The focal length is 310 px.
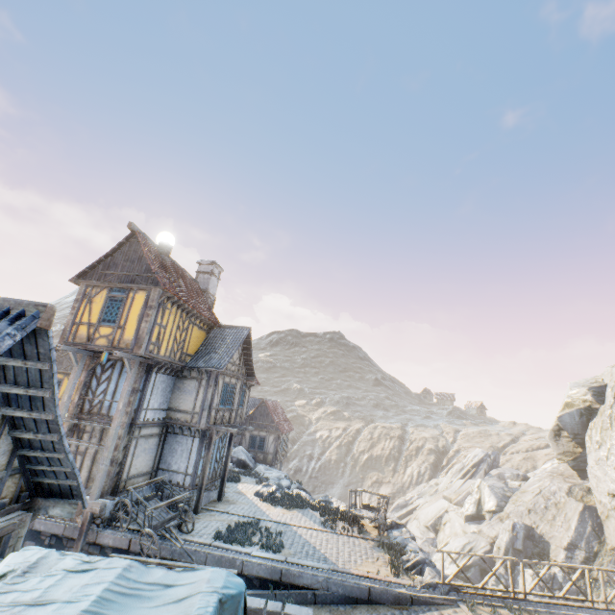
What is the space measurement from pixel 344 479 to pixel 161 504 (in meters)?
46.5

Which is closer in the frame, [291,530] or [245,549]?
[245,549]

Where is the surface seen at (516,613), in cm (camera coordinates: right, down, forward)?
(665, 974, 979)

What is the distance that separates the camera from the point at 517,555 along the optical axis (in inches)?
1022

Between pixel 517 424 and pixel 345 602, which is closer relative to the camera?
pixel 345 602

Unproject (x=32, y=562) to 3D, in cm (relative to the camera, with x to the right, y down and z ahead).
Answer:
(-378, 350, 422)

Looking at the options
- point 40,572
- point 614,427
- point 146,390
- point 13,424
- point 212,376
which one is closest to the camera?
point 40,572

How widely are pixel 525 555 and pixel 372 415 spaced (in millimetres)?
54189

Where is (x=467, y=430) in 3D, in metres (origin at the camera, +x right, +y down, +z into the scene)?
(35.58, 27.24, 68.38)

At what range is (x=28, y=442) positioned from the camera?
4.86 meters

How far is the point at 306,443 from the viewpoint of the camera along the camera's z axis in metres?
60.9

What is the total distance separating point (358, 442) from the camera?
2447 inches

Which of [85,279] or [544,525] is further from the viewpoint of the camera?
[544,525]

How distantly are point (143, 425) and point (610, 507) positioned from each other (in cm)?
3177

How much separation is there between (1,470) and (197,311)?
41.4 ft

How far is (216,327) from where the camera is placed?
1955 cm

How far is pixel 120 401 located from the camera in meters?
13.5

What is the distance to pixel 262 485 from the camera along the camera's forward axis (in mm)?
20141

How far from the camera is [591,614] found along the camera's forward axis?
1066cm

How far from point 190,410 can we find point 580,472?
35.6 metres

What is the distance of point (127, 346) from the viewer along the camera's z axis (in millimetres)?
13375

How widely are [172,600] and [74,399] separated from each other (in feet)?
45.6

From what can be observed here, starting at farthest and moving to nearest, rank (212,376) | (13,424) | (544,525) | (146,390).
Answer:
(544,525) → (212,376) → (146,390) → (13,424)
